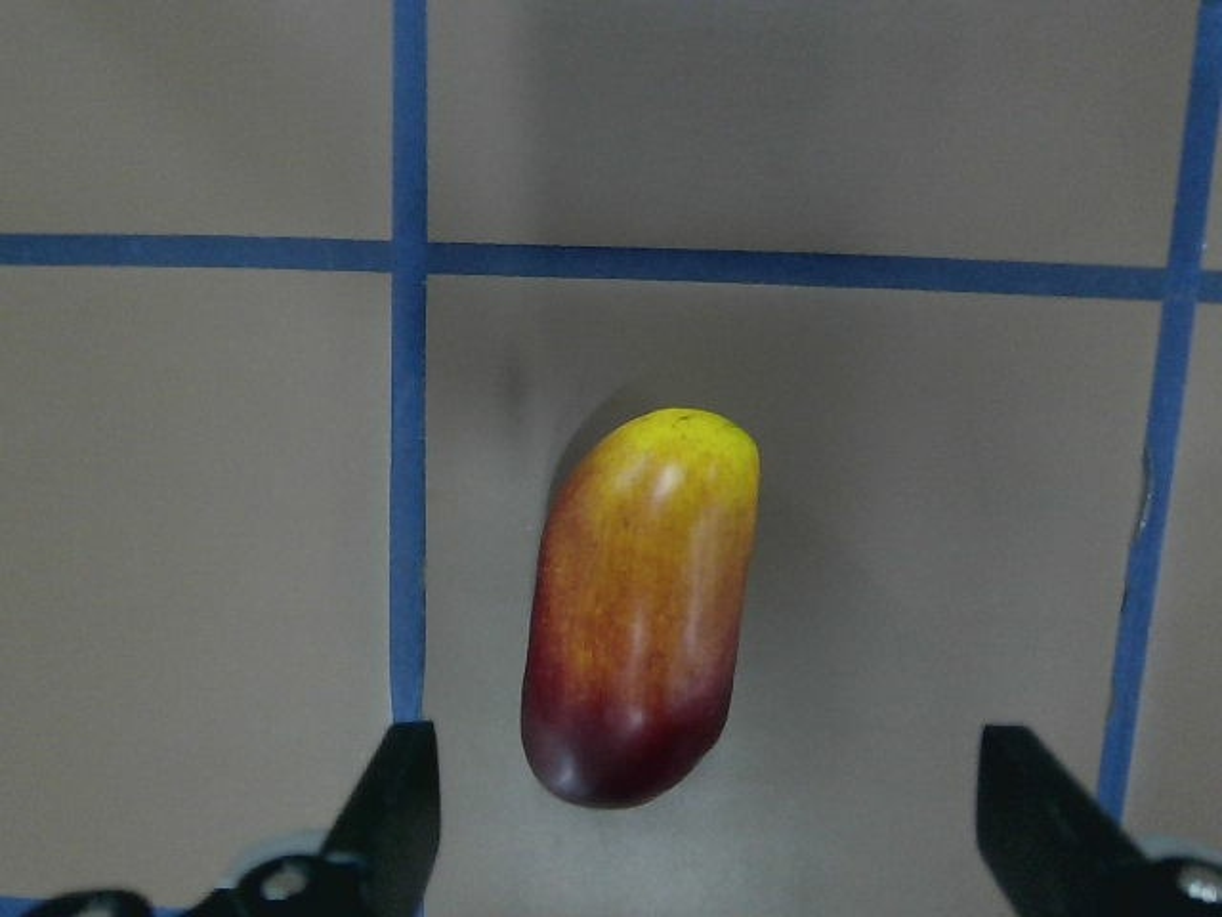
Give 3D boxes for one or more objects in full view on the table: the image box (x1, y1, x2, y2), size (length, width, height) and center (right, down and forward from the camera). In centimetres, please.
- red and yellow mango: [521, 409, 760, 808]; [11.3, 6.0, 4.4]; [0.8, 4.1, 26.6] cm

